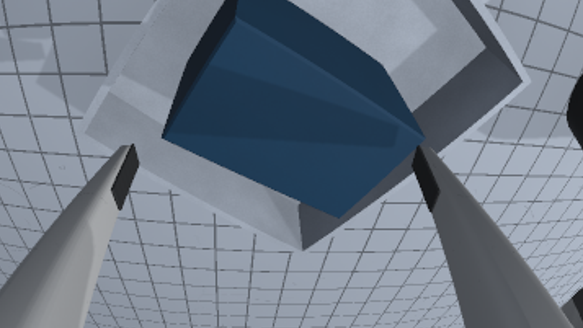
Relative to my fingers, the point at (170, 175) is on my left.
In the pointing direction, the distance still to close between the jaws and the point at (170, 175) is 0.03 meters.
From where the picture was taken, the block located at (289, 103) is about 0.10 meters away.
